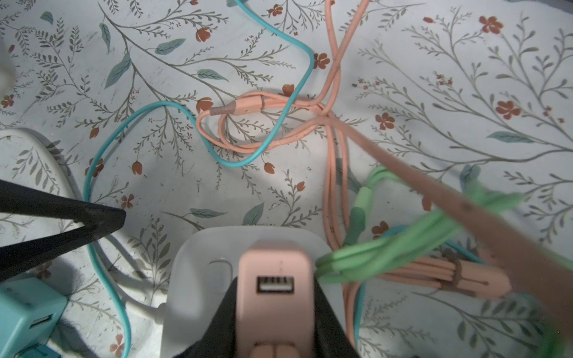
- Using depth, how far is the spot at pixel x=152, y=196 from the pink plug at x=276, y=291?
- ~138 millimeters
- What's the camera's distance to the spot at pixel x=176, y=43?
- ~198 millimeters
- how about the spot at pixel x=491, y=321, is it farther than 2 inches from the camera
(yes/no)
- Yes
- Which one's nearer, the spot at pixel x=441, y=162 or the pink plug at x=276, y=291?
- The pink plug at x=276, y=291
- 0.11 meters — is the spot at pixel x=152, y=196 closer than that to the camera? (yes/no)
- No
